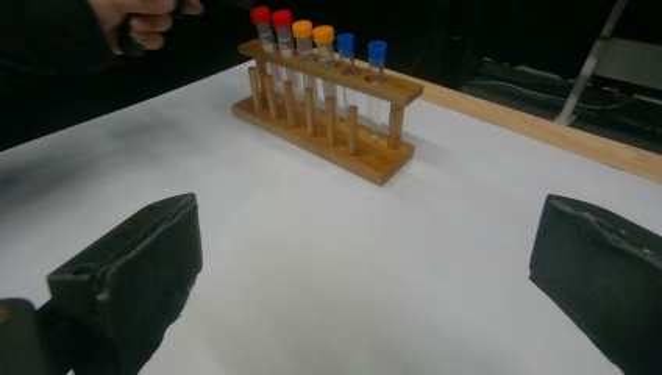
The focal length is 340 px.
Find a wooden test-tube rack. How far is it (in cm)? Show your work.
Pixel: (331, 136)
Edges: (312, 152), (334, 69)
Span in the image = sqrt((334 - 312)^2 + (152 - 69)^2) = 86 px
Real span ≈ 9.3 cm
Depth = focal length * real span / span in the image = 340 * 9.3 / 86 = 36.8 cm
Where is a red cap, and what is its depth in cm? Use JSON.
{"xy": [258, 19], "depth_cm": 36.7}
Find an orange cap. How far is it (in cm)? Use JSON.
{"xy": [322, 32], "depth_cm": 33.8}
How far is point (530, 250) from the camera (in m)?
0.28
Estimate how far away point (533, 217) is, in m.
0.31
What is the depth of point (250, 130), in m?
0.43
